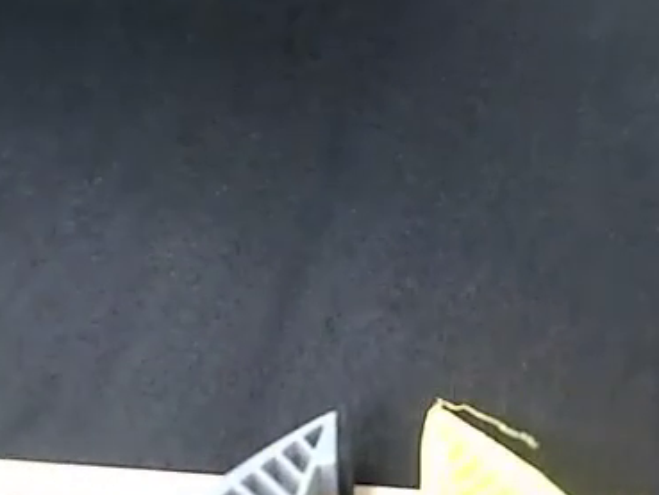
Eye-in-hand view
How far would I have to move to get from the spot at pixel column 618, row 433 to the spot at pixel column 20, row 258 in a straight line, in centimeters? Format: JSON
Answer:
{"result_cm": 12.0}
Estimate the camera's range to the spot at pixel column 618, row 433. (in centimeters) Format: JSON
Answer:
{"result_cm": 14.8}
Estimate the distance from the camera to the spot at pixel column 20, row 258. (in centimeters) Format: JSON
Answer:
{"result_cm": 16.4}
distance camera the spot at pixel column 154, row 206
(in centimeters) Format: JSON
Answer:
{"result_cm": 16.9}
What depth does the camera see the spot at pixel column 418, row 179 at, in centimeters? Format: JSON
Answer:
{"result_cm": 17.1}
